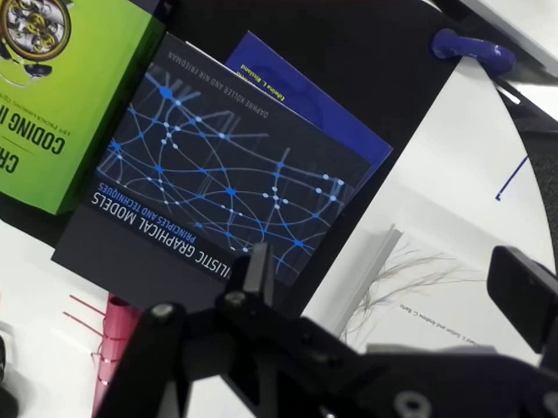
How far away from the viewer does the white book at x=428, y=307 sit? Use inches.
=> 17in
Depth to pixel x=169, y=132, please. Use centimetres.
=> 36cm
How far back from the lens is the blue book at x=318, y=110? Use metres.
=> 0.40m
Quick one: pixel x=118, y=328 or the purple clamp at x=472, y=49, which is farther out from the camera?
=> pixel x=118, y=328
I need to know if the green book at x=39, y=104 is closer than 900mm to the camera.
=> yes
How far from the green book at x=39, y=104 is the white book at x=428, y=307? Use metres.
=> 0.45m
